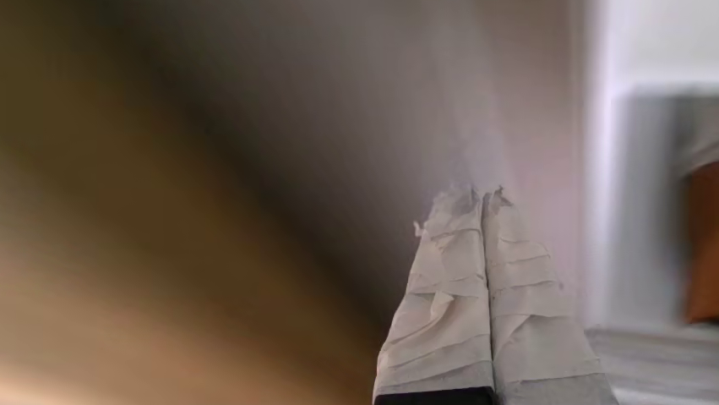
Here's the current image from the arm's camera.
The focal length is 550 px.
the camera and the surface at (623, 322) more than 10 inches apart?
yes
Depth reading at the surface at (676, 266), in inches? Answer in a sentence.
That's 27.0 inches.
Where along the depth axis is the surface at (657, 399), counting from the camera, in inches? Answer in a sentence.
The depth is 24.3 inches.
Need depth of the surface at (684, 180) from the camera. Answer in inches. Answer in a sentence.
Its depth is about 29.6 inches.
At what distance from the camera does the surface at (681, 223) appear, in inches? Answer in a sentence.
The depth is 28.3 inches.
